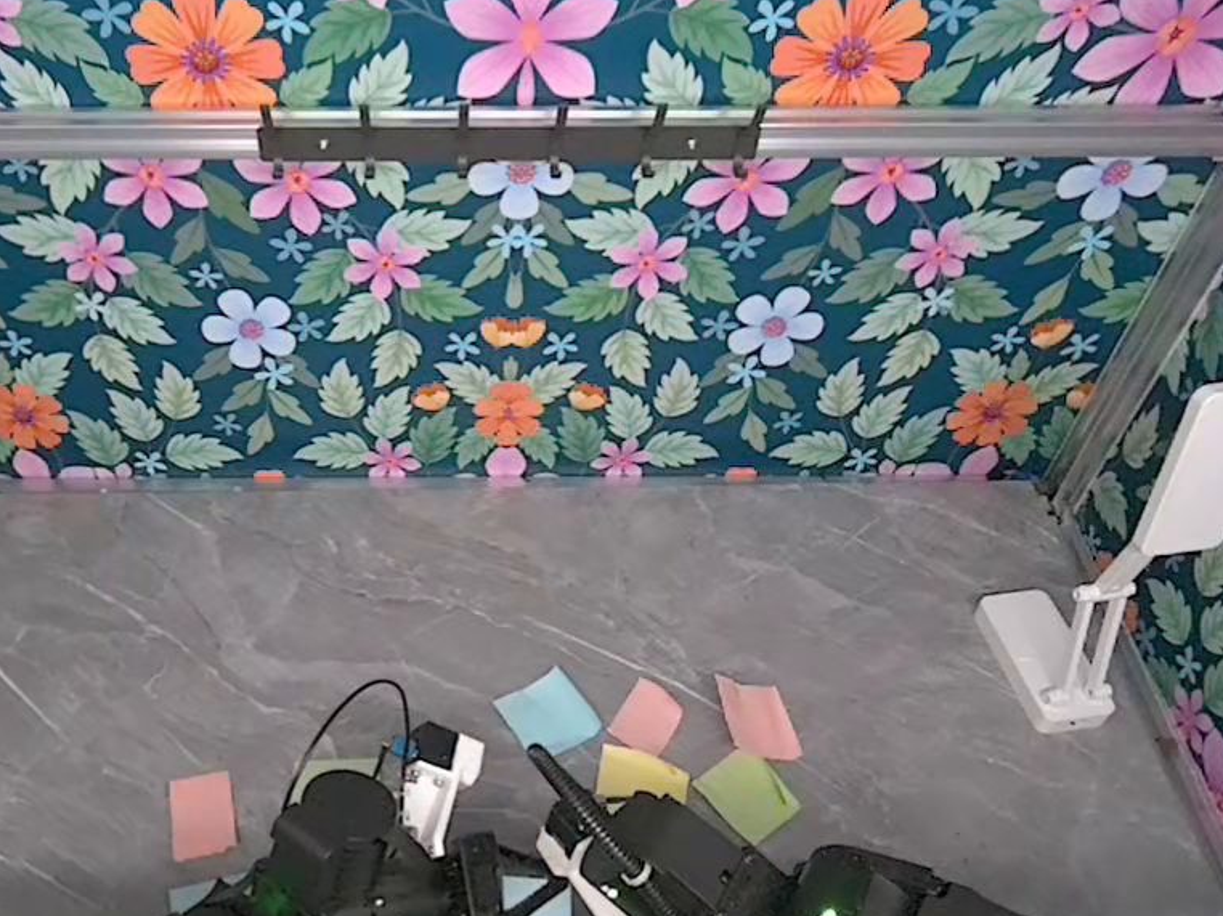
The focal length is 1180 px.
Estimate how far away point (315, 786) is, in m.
0.693
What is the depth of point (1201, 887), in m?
0.964
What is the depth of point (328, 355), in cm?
114.4
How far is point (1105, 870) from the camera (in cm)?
95.7
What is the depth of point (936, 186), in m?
1.009
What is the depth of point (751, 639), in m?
1.111
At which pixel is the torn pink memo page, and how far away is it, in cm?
(646, 719), 104.8 cm
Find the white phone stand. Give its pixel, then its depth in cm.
(1055, 658), 102.0 cm
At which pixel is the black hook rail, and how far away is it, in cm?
(366, 145), 93.5 cm
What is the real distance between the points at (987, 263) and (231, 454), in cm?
75.0
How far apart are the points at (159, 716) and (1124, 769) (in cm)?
84.4
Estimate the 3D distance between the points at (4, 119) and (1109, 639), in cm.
101.4
